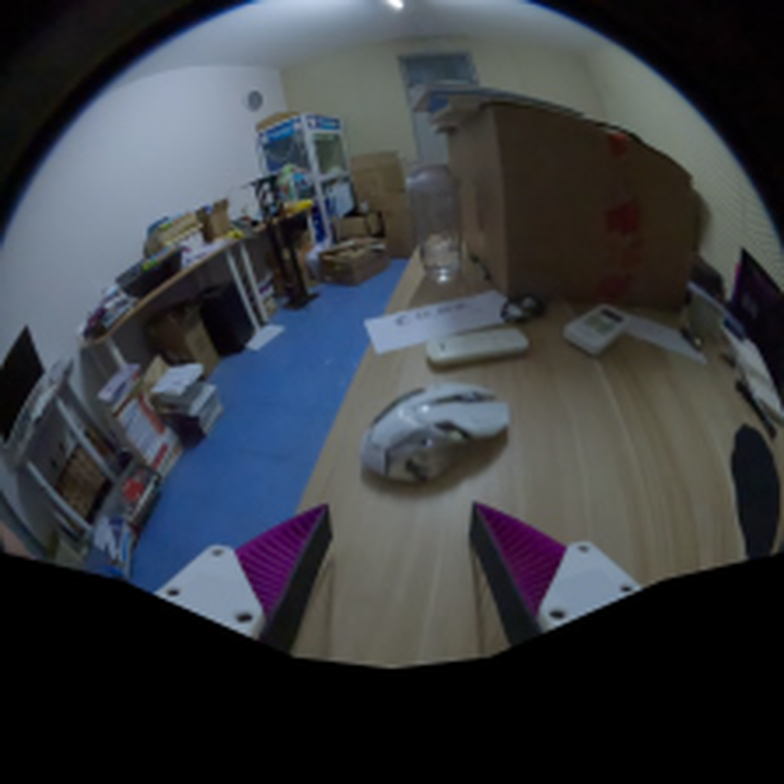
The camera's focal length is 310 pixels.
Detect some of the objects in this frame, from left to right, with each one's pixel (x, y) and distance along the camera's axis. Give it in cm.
1. cardboard box: [176, 334], 154.7 cm
2. cardboard box: [215, 218], 172.5 cm
3. cardboard box: [355, 260], 242.9 cm
4. cardboard box: [362, 225], 272.0 cm
5. cardboard box: [386, 173], 255.3 cm
6. white paper sheet: [400, 330], 41.4 cm
7. cardboard box: [400, 239], 292.9 cm
8. white computer mouse: [421, 432], 22.4 cm
9. clear plastic jar: [432, 187], 40.5 cm
10. white remote control: [460, 348], 33.8 cm
11. white air conditioner remote: [600, 327], 32.7 cm
12. wooden desk: [628, 449], 21.2 cm

